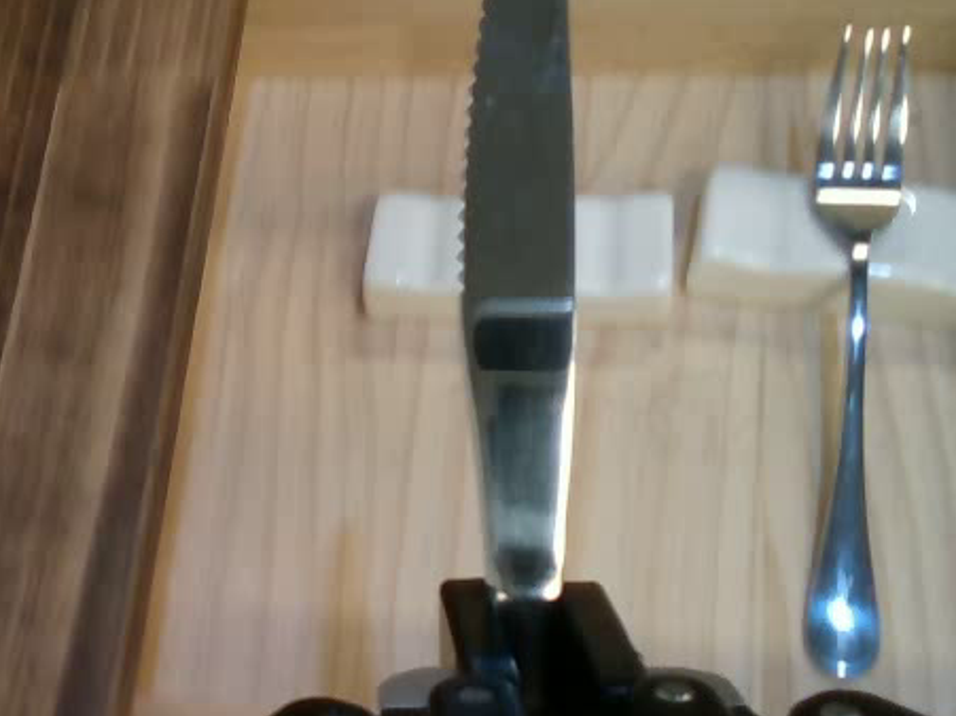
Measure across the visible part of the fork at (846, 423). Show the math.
True span ≈ 22.2 cm
Endpoints: (832, 674), (868, 31)
Span in pixels = sqrt((868 - 832)^2 + (674 - 31)^2) = 644 px
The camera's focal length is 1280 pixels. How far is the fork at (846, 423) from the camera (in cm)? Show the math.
Distance = focal length * true span / span in pixels = 1280 * 22.2 / 644 = 44.1 cm
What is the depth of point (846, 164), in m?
0.431
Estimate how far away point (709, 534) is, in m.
0.418
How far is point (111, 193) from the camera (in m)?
0.374
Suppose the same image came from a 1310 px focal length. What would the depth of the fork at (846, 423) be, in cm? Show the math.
Distance = focal length * true span / span in pixels = 1310 * 22.2 / 644 = 45.2 cm
